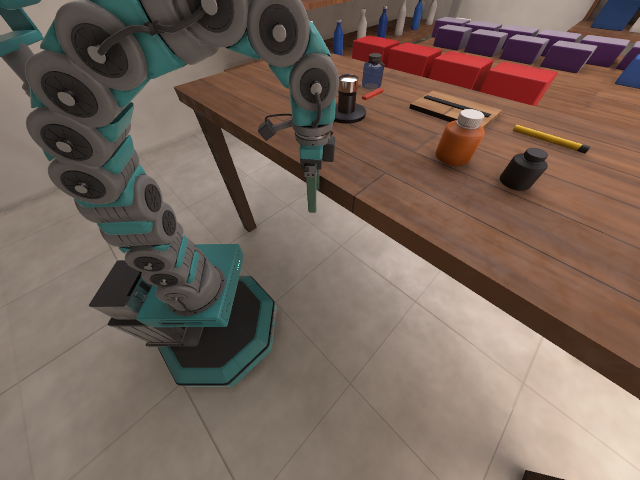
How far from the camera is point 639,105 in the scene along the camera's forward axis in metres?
1.24

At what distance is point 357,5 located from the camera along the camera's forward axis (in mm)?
2755

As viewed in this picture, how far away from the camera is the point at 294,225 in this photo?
59.50 inches

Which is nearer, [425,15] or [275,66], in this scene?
[275,66]

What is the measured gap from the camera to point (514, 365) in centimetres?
99.2

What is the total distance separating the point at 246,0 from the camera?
249 mm

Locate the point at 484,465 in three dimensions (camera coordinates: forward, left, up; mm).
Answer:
(808, -570, -782)

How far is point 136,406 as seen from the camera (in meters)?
0.94

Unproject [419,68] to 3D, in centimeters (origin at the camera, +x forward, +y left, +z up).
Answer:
(139.4, -59.5, 102.6)

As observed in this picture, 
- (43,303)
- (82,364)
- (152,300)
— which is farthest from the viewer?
(43,303)

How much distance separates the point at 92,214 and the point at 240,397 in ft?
2.85

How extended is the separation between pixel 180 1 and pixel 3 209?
2.54m

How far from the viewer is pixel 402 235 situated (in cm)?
45.2

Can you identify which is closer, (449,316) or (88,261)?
(449,316)

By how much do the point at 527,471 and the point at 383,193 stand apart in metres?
1.09

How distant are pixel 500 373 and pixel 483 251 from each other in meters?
0.93

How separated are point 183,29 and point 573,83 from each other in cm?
221.2

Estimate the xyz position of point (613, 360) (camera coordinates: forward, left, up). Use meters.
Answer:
(0.302, -0.381, -0.156)

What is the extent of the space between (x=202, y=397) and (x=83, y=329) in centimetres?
72.3

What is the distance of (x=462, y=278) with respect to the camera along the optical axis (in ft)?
1.33

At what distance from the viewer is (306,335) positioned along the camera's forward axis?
3.570 feet

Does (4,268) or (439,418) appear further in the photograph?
(4,268)

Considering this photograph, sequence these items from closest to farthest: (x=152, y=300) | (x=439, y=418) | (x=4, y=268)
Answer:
(x=152, y=300), (x=439, y=418), (x=4, y=268)
